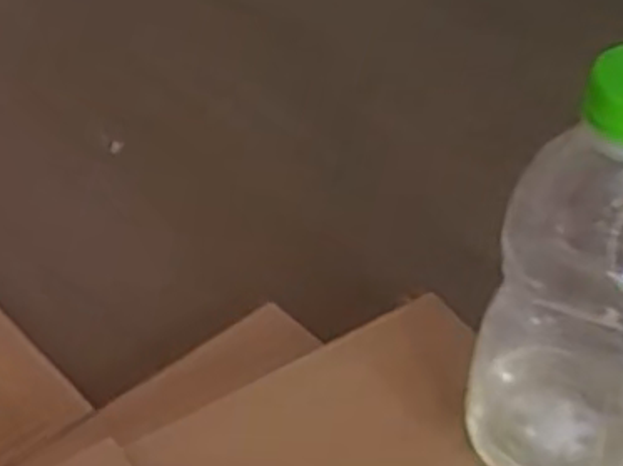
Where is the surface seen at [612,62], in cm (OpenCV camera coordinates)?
(10.6, -6.0, 35.8)

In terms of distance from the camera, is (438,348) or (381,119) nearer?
(438,348)

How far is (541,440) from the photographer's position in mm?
467

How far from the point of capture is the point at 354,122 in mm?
1017

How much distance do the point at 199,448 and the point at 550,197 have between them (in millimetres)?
209

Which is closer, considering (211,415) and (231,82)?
(211,415)

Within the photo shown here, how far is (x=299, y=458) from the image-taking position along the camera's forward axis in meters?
0.480

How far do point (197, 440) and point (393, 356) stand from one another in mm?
113

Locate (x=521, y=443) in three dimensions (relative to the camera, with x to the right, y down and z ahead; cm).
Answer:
(9.8, 9.8, 46.3)

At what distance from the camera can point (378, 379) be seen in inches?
20.36

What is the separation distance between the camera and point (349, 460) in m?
0.482

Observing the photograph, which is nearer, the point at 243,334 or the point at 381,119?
the point at 243,334

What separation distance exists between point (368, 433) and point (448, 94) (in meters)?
0.555

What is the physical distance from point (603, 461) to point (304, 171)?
363 mm

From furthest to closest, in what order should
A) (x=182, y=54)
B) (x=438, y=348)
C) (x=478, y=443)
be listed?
(x=182, y=54)
(x=438, y=348)
(x=478, y=443)

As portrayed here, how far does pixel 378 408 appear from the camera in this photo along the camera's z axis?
50.4 cm

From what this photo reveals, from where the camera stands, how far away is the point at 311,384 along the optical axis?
513mm

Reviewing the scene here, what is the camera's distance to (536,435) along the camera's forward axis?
46.8 cm

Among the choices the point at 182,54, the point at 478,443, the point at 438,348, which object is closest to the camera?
the point at 478,443

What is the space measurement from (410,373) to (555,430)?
0.085m

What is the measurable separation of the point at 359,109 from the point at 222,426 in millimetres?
561

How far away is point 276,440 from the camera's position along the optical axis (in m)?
0.486

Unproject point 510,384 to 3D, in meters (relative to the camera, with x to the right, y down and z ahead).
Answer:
(0.100, 0.076, 0.501)
